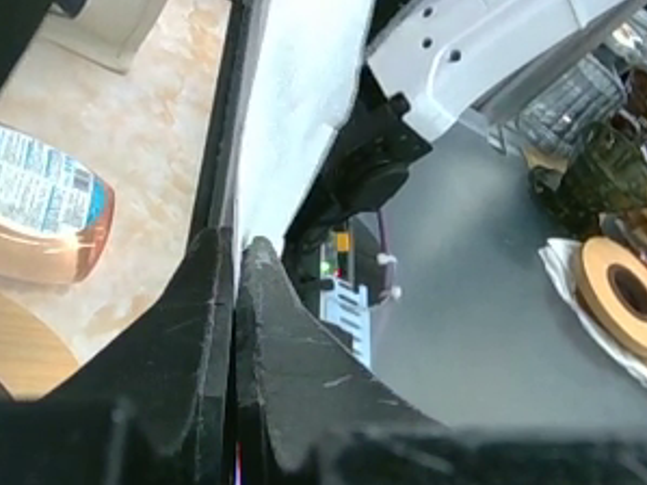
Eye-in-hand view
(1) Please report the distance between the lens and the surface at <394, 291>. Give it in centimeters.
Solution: That's 65.6 cm.
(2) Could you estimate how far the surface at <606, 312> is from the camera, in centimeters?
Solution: About 79.0 cm from the camera.
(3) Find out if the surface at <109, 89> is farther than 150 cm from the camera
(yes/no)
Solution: No
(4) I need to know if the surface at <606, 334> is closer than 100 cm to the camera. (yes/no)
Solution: Yes
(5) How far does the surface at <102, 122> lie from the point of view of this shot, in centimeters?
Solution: That's 57.7 cm.
